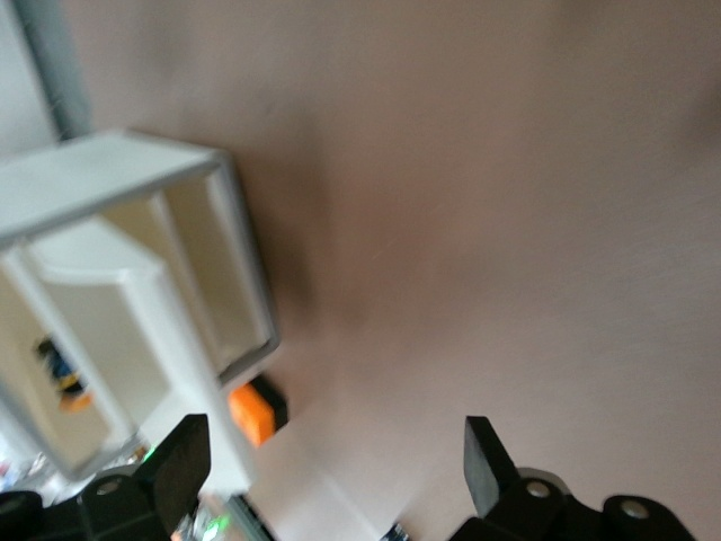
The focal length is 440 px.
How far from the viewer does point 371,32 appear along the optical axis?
28.4 centimetres

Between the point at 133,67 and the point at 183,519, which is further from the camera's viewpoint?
the point at 133,67

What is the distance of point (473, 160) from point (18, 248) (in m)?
0.376

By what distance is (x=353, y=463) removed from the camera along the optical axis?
62.9 cm

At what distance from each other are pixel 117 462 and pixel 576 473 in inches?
19.04

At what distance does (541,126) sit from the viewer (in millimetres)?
233

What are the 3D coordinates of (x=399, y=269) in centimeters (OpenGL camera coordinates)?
(3.0, 0.5, -36.9)

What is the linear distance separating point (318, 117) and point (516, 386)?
26.4 cm

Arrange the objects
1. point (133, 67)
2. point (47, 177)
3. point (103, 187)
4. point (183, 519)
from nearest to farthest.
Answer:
point (183, 519) < point (103, 187) < point (47, 177) < point (133, 67)

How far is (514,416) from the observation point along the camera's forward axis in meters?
0.347

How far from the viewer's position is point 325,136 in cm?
36.1

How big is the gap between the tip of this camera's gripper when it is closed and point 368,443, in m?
0.426

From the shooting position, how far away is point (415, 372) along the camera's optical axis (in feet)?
1.374

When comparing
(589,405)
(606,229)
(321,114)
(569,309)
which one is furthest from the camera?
(321,114)

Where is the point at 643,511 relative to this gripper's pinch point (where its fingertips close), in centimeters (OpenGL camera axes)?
(7.1, 1.1, 7.0)

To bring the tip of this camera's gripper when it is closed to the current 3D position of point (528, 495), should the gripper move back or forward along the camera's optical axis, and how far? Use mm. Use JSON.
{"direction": "back", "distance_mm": 61}

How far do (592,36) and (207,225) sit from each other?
44.1 cm

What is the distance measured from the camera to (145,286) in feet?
1.012

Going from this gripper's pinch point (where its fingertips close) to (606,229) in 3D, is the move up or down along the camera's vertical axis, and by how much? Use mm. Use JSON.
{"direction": "up", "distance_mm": 87}

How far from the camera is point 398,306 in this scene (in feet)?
1.281

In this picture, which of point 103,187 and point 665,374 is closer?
point 665,374

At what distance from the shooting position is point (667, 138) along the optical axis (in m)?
0.196

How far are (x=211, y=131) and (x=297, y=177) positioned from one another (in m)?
0.155

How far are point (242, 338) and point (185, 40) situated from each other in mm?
370

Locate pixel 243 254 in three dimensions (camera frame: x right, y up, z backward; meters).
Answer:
(-0.147, 0.026, -0.535)

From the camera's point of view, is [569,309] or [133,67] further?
[133,67]

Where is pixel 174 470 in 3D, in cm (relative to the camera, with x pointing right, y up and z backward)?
(-5.4, -5.5, -12.3)
